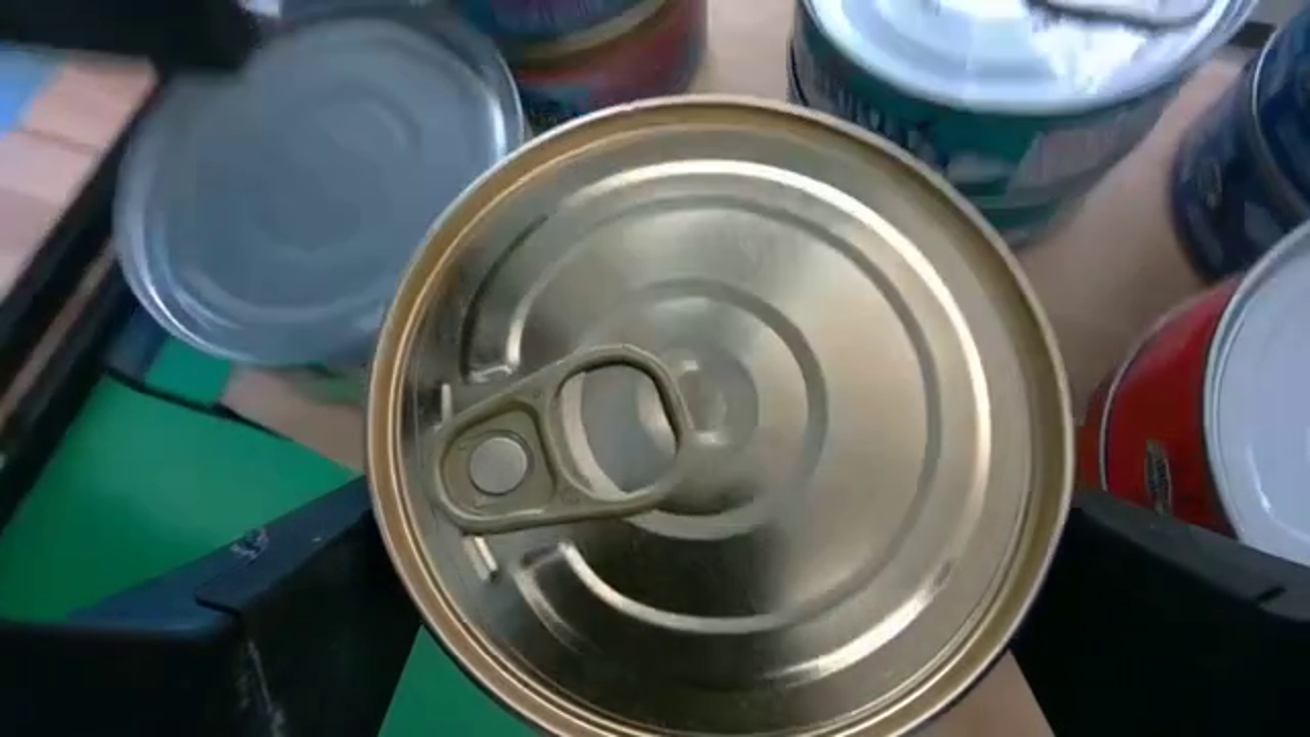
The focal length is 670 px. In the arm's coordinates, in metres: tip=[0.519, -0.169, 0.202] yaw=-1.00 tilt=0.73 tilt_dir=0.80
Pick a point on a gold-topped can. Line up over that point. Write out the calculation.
Gold-topped can: pixel (717, 410)
Going straight down, the gripper lands at: (719, 483)
Offset right in the image ≈ 0.003 m
Offset up in the image ≈ 0.004 m
Image right, in the arm's axes = (cos(yaw), sin(yaw)) = (cos(-1.00), sin(-1.00)) = (0.540, -0.841)
Image up, in the arm's axes = (-sin(yaw), cos(yaw)) = (0.841, 0.540)
Move = offset right × image right + offset up × image up = 0.003 × (0.540, -0.841) + 0.004 × (0.841, 0.540) = (0.005, 0.000) m
Goal = tip + move = (0.519, -0.169) + (0.005, 0.000) = (0.524, -0.169) m
Distance to move = √(0.005² + 0.000²) = 0.005 m
Lined up to begin with (within 0.02 m)? 0.005 < 0.02, so yes
